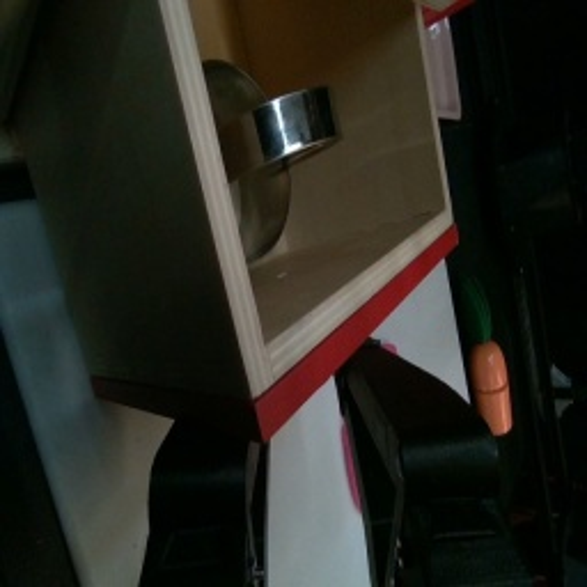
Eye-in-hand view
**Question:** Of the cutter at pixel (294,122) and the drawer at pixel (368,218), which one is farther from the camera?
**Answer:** In terms of distance to the camera, between the drawer at pixel (368,218) and the cutter at pixel (294,122) the larger belongs to the drawer.

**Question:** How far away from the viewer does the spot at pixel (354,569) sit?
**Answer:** From where the picture was taken, the spot at pixel (354,569) is about 26.4 cm away.

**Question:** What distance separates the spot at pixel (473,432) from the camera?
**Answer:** The distance between the lens and the spot at pixel (473,432) is 7.5 cm.

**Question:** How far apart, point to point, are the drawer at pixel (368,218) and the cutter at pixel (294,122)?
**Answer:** Between the drawer at pixel (368,218) and the cutter at pixel (294,122), the distance is 6.3 cm.

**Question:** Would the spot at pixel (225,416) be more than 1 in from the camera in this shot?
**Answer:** yep

